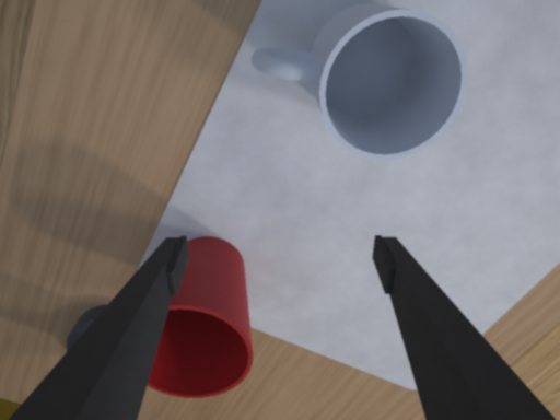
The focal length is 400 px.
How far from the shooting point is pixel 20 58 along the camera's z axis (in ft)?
2.987

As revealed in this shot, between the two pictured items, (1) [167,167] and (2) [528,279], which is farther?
(2) [528,279]

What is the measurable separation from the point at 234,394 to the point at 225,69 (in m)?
0.338

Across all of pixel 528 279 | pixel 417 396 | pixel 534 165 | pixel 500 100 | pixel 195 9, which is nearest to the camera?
pixel 195 9

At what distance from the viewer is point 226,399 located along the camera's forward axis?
1.445ft

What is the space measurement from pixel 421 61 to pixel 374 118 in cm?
4.5

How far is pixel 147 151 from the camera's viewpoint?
30.2 cm

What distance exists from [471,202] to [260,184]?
17.0cm

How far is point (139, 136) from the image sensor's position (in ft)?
0.970

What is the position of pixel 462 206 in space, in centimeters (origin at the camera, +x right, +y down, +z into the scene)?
(14.7, -0.3, 32.4)

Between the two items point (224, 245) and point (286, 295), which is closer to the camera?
point (224, 245)

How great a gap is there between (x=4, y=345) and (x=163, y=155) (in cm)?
27.3

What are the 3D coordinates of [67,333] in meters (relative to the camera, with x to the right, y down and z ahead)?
(-0.208, 0.120, 0.391)

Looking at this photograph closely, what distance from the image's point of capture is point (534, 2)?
25.3cm

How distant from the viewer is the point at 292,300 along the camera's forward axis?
370 mm

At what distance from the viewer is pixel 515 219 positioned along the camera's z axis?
1.082 ft

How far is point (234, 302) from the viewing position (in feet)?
0.887

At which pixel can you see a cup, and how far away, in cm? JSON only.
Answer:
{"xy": [201, 338], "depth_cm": 32.2}
